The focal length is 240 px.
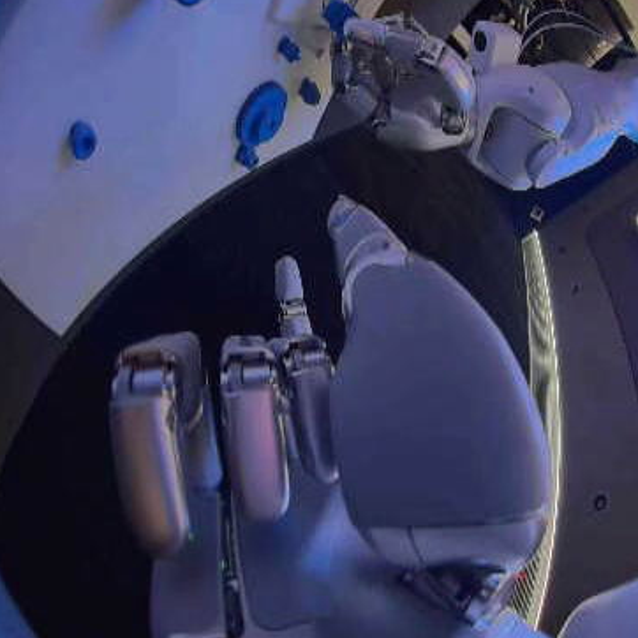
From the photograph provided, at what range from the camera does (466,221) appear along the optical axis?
1282mm

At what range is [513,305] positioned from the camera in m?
1.279

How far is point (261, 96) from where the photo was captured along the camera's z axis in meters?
0.179

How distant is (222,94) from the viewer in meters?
0.154

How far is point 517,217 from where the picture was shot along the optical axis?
1.785 metres

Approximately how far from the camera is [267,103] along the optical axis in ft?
0.619

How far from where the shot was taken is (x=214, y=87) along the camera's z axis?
0.142 m

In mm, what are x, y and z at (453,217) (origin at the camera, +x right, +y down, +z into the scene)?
(792, -490, 1212)

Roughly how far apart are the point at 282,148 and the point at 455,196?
1465 millimetres

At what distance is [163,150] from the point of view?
14.6cm

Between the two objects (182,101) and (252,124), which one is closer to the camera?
(182,101)

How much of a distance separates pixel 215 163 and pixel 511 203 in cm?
267.9

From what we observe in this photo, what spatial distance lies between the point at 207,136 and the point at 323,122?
0.235m

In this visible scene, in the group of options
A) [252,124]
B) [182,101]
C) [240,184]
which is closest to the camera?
[182,101]

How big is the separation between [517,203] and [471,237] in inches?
49.45

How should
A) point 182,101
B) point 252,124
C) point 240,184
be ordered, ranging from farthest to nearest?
1. point 240,184
2. point 252,124
3. point 182,101

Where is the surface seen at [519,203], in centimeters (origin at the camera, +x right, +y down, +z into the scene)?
(199.1, -95.0, 172.9)

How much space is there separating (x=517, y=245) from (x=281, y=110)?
97.15 inches

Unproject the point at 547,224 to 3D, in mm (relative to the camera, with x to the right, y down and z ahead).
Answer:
(2305, -784, 1618)

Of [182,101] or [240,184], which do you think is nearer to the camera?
[182,101]

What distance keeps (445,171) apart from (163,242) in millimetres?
1713

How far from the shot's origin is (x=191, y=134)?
16.0 centimetres
